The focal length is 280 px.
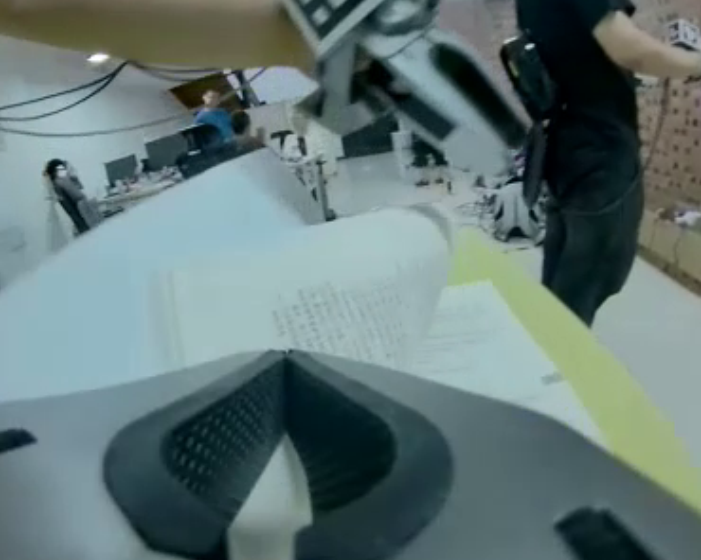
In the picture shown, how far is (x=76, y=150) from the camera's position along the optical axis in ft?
7.50

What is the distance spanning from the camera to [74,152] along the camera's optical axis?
2255mm

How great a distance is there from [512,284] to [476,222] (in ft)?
7.60

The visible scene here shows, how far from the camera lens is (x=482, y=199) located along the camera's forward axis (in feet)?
9.59

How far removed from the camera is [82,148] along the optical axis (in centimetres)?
236.3

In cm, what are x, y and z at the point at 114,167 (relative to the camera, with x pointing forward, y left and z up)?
(260.8, 292.1, 131.0)

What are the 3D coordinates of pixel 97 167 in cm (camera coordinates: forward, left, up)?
(267.6, 335.0, 138.3)

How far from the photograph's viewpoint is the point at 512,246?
197.6cm

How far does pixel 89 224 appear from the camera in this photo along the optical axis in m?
1.62

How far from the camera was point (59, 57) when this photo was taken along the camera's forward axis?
170.7cm

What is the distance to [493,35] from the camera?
2.90 m

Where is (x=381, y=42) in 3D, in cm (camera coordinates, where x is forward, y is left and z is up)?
(14.4, -2.7, 14.6)

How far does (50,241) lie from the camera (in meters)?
2.09
